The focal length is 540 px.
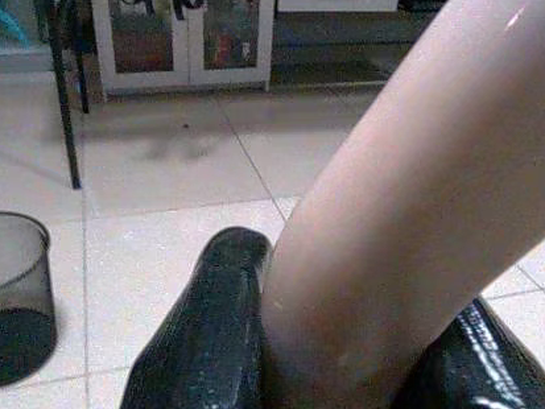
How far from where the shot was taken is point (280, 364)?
0.065 m

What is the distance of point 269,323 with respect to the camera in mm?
65

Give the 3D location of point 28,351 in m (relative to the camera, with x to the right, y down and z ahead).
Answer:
(-0.436, 0.263, 0.951)

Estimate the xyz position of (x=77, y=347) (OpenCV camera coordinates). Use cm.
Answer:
(-37.8, 27.7, 103.2)

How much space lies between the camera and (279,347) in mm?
65

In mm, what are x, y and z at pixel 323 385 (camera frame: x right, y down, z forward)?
(6, 22, 64)

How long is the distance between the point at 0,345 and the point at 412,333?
1000mm

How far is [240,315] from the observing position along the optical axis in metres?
0.061

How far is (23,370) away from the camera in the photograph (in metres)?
0.961

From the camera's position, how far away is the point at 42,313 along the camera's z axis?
3.120 feet

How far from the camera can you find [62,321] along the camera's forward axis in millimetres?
1087

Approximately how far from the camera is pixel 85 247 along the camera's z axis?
1.284 m

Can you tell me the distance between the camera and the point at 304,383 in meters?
0.065

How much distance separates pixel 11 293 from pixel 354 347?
0.926 m

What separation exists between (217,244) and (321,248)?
2.9 centimetres
